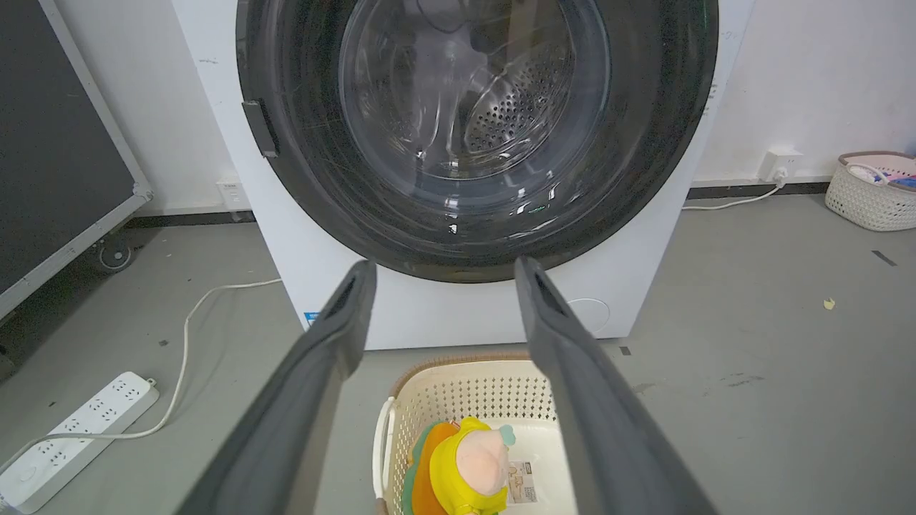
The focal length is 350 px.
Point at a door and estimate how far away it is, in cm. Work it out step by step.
Location: (643, 165)
Edge pixels: (258, 141), (689, 141)
Apparent size = 689 - 258 = 431 px
Real size ≈ 47.8 cm
Depth = focal length · real size / apparent size = 350 · 47.8 / 431 = 38.8 cm
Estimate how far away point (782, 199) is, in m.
1.080
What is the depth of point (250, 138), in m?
0.413
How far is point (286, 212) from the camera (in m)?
0.481
